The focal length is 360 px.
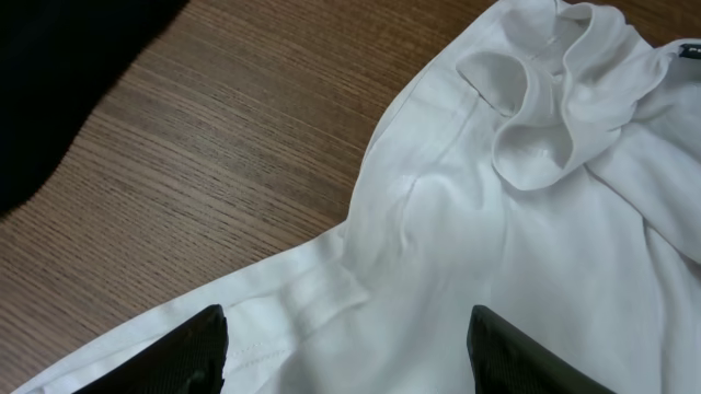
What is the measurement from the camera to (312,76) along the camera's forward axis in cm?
17.0

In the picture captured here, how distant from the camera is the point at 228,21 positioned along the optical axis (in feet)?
0.57

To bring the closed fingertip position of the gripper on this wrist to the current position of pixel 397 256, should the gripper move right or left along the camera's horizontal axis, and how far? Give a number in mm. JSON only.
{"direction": "right", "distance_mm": 20}

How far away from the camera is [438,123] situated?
0.522 feet

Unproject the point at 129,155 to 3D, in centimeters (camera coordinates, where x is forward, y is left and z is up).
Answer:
(16.0, 10.0, 1.9)

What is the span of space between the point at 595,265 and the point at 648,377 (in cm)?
4.7

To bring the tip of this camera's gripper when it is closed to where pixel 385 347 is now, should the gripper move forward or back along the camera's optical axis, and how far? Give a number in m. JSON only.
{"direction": "forward", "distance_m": 0.049}

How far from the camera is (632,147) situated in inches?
5.96

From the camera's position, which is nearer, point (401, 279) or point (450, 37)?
point (401, 279)

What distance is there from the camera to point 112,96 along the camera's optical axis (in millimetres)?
165

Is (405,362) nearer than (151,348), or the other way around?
(151,348)

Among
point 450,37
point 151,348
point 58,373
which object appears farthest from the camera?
point 450,37

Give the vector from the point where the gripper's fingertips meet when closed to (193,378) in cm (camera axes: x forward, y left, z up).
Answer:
(-1.8, 3.4, -0.6)

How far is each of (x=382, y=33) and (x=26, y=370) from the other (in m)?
0.21

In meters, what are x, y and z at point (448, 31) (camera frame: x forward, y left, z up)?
(0.177, -0.049, 0.083)

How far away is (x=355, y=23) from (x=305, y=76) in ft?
0.13

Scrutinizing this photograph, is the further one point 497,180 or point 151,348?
point 497,180

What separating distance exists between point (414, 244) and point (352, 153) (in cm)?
4.9

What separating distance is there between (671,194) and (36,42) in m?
0.28

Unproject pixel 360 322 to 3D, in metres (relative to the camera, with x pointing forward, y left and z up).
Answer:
(0.148, -0.004, -0.052)

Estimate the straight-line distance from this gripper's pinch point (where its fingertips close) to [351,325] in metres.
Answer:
0.06

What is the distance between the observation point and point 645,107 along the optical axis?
153 millimetres

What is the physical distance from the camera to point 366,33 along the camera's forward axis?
0.18 meters

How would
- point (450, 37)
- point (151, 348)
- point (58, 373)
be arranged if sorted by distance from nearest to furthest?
point (151, 348), point (58, 373), point (450, 37)

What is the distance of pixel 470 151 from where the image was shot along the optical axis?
6.18 inches

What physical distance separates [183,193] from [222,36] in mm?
79

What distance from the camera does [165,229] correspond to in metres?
0.15
